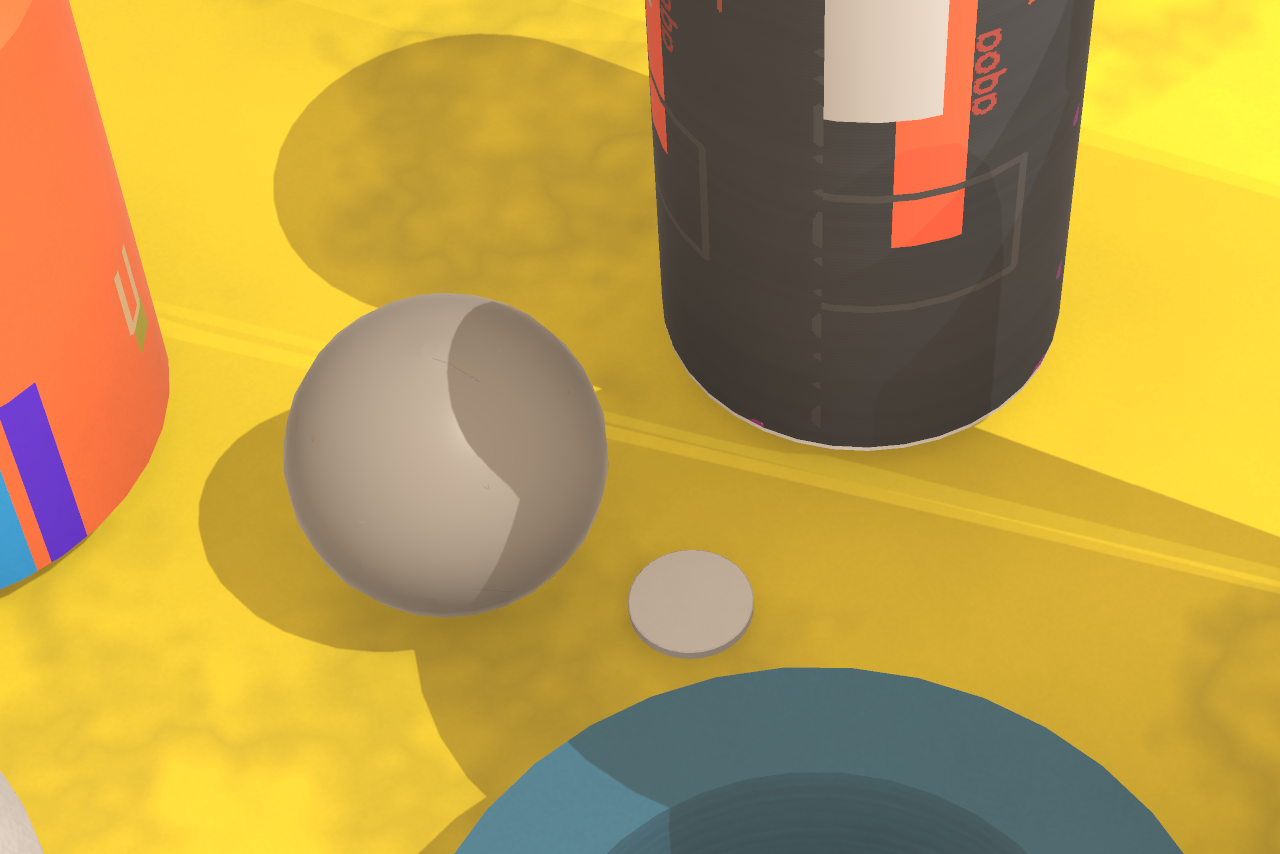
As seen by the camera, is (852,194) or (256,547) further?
(256,547)

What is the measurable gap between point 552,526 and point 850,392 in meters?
0.06

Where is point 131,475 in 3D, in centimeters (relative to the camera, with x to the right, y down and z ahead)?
(-8.1, 0.8, 43.7)

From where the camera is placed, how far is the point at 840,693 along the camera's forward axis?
387mm

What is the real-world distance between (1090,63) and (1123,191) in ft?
0.10

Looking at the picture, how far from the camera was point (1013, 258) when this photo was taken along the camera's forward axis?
1.360 ft

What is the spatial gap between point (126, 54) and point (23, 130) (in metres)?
0.14

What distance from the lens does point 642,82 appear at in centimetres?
49.9

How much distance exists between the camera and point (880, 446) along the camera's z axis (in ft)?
1.44

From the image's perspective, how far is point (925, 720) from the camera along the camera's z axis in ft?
1.26

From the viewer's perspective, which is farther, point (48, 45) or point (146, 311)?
point (146, 311)

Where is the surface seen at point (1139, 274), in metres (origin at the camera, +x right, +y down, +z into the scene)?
(0.085, -0.026, 0.465)

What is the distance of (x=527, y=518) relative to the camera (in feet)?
1.30

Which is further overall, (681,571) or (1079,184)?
(1079,184)

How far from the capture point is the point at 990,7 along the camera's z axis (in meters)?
0.37

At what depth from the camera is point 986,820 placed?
37.3 cm

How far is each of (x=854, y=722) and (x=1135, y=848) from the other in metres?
0.04
